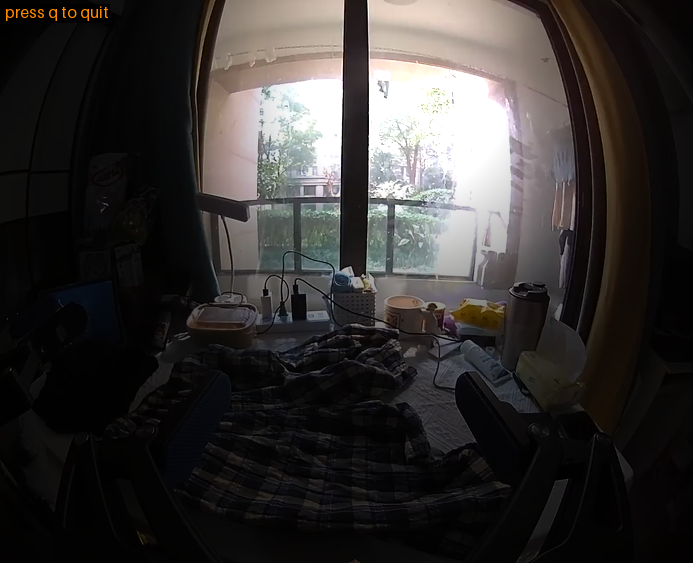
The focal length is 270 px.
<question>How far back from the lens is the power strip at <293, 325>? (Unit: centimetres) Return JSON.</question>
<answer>{"estimate_cm": 65.6}</answer>
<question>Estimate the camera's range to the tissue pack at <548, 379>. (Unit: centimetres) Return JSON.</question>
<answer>{"estimate_cm": 31.5}</answer>
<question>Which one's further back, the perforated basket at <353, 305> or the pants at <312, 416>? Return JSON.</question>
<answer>{"estimate": "perforated basket"}</answer>
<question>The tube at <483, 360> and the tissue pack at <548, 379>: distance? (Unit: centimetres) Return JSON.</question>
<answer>{"estimate_cm": 15.1}</answer>
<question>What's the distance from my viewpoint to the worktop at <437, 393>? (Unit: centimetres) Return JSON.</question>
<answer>{"estimate_cm": 41.0}</answer>
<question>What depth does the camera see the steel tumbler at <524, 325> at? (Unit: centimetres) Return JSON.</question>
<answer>{"estimate_cm": 41.2}</answer>
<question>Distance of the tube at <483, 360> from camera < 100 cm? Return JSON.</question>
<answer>{"estimate": true}</answer>
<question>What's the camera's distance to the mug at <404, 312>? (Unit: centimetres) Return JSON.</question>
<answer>{"estimate_cm": 59.0}</answer>
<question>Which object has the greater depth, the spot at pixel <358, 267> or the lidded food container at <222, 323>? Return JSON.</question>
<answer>{"estimate": "spot at pixel <358, 267>"}</answer>
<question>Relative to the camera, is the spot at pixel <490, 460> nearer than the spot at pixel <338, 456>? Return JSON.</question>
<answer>{"estimate": true}</answer>
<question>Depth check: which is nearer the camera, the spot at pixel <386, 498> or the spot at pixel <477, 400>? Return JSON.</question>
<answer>{"estimate": "spot at pixel <477, 400>"}</answer>
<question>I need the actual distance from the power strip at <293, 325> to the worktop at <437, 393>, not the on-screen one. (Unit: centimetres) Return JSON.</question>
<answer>{"estimate_cm": 38.9}</answer>
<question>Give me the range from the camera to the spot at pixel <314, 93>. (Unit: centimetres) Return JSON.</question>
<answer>{"estimate_cm": 60.6}</answer>
